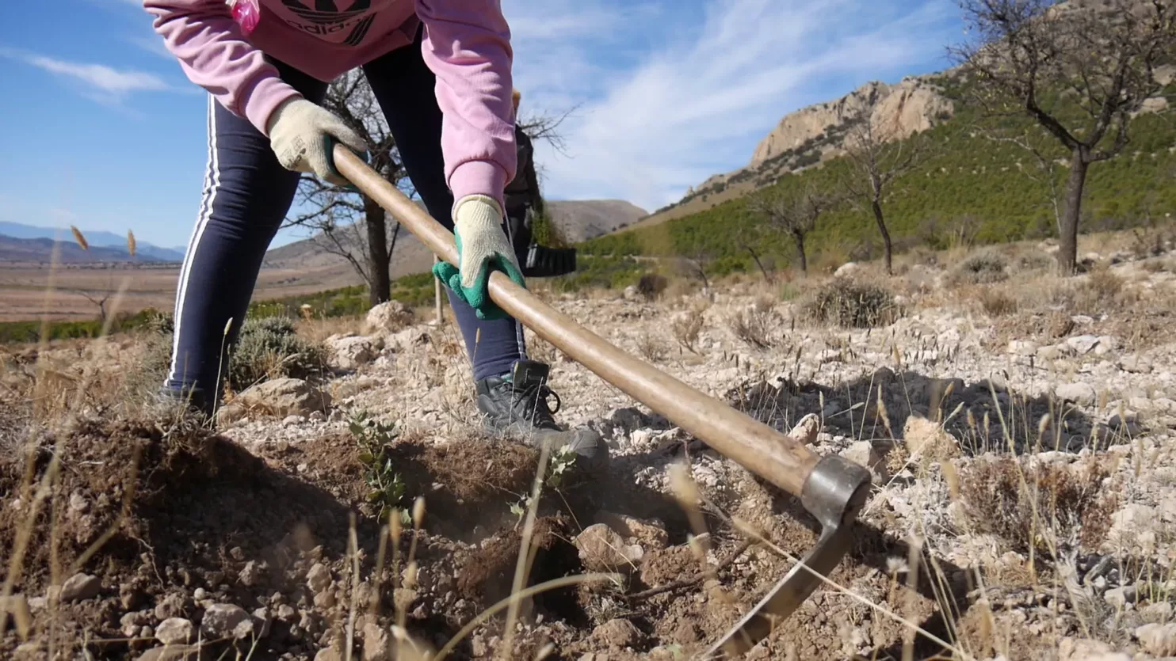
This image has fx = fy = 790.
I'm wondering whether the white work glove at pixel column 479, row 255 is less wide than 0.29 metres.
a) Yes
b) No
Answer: a) Yes
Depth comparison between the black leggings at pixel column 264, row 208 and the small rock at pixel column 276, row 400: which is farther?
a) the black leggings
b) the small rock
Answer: b) the small rock
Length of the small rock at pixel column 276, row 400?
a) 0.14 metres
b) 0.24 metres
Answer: b) 0.24 metres
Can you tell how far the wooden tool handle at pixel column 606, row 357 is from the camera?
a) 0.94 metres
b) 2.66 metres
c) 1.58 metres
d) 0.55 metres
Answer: a) 0.94 metres
